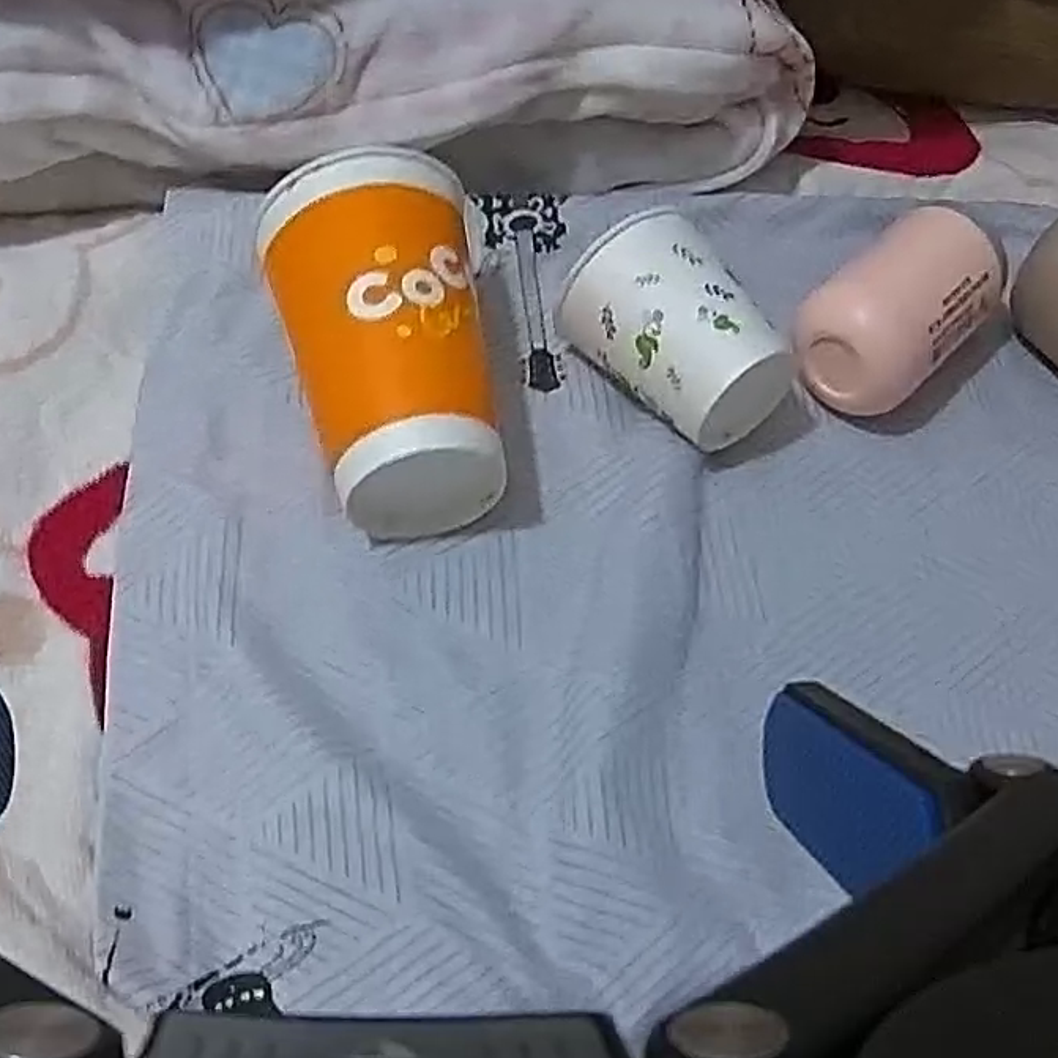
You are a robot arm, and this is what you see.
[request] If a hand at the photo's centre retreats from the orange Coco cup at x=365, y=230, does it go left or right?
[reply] right
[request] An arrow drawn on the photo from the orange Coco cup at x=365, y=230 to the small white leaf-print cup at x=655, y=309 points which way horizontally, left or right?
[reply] right
